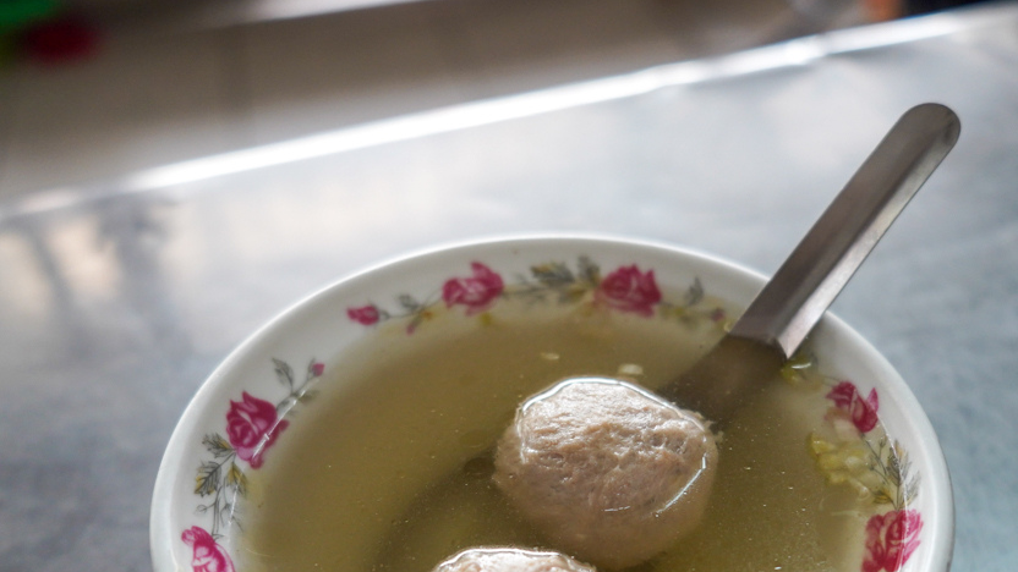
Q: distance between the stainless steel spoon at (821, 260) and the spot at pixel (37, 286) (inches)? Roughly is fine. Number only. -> 8
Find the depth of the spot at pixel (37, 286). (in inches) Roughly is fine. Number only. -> 12
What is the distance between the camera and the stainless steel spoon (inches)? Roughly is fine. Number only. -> 9
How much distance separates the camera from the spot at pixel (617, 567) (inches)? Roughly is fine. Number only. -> 9
